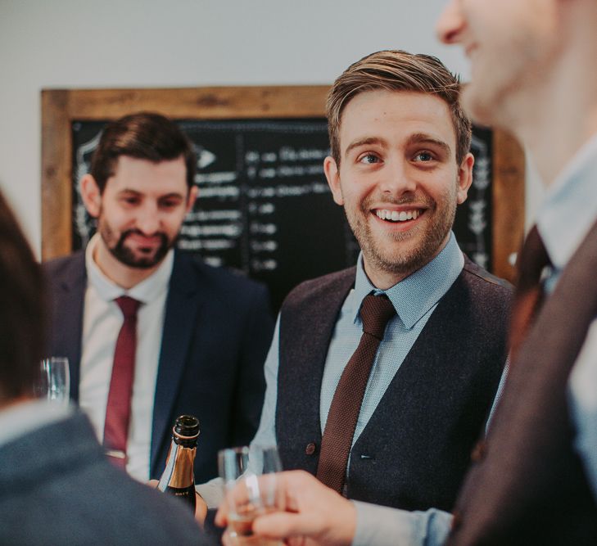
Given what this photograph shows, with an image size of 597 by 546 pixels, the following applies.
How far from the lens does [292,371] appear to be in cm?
152

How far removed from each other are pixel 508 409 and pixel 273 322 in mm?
1744

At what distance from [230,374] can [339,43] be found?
146cm

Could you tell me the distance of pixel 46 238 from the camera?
2.65m

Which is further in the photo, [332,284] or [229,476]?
[332,284]

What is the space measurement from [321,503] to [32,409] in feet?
1.74

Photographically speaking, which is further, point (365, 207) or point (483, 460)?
point (365, 207)

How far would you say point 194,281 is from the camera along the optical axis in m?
2.28

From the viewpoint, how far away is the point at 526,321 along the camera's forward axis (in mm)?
762

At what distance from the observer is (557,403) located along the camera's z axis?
598 mm

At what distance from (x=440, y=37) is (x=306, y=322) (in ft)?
2.88

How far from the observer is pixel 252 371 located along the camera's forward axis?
2.21 m

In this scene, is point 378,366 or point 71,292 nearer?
point 378,366

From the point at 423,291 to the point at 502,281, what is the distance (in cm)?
23

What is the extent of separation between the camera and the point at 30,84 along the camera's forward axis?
269 centimetres

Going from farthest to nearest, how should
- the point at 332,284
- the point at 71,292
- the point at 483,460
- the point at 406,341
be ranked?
the point at 71,292
the point at 332,284
the point at 406,341
the point at 483,460

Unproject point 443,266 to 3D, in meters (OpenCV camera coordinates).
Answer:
(0.33, -0.01, 1.39)

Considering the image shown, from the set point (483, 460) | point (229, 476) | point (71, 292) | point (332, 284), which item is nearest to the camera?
point (483, 460)

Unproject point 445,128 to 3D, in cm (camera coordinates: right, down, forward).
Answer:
(34, -33, 139)

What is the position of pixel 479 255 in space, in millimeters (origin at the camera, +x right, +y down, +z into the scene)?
(761, -72, 2553)

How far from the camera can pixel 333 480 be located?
4.18 feet

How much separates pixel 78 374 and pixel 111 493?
5.48 ft

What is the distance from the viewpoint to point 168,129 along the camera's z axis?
2266mm
